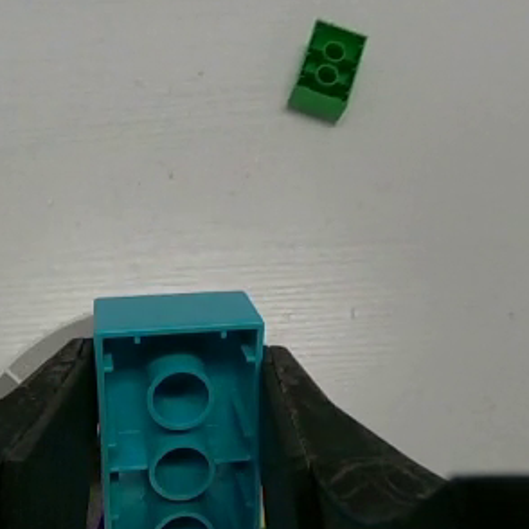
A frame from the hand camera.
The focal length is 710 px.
Query: Which of the green square lego @ (321,92) or the cyan lego @ (177,357) could a straight wire from the camera reach only using the longer length?
Result: the green square lego
Query: If the camera image were flipped horizontally, on which side of the cyan lego @ (177,357) would the green square lego @ (321,92) appear, left or right?
Result: left
Query: With two side-by-side cameras at this spot, which would have the bigger pixel offset between views: the green square lego @ (321,92) or the cyan lego @ (177,357)?
Result: the cyan lego
Query: If the cyan lego @ (177,357) and the green square lego @ (321,92) traded places, would the cyan lego @ (177,357) end up to the right or left of the green square lego @ (321,92)?
Result: right
